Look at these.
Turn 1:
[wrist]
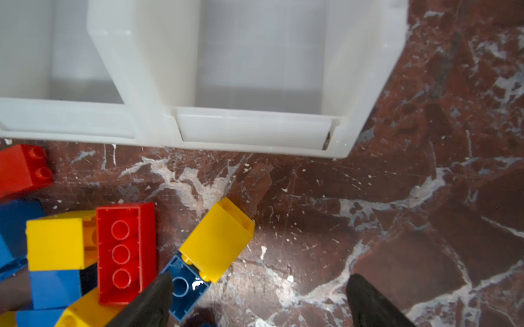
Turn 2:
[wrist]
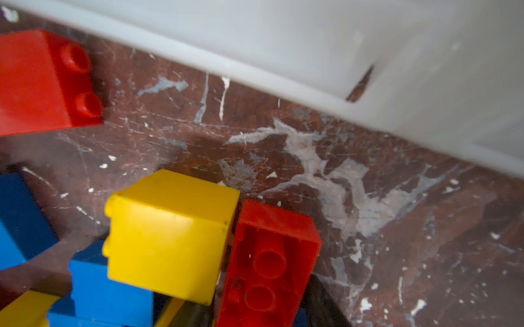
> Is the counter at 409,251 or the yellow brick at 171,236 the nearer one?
the yellow brick
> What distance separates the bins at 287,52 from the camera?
4.8 centimetres
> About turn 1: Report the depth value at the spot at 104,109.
11.7 centimetres
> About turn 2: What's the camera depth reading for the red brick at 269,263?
8.2 centimetres
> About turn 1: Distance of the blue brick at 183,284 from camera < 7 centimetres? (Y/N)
N
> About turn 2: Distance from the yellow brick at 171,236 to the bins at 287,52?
6.2 centimetres
